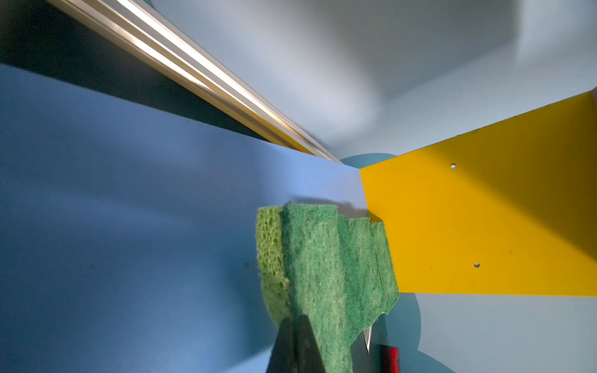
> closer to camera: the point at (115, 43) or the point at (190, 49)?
The point at (115, 43)
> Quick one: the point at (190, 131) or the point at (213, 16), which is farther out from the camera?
The point at (213, 16)
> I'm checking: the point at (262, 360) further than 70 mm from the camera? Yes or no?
Yes
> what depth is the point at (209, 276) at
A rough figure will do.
About 121 mm
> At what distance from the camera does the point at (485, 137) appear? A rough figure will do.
About 271 mm
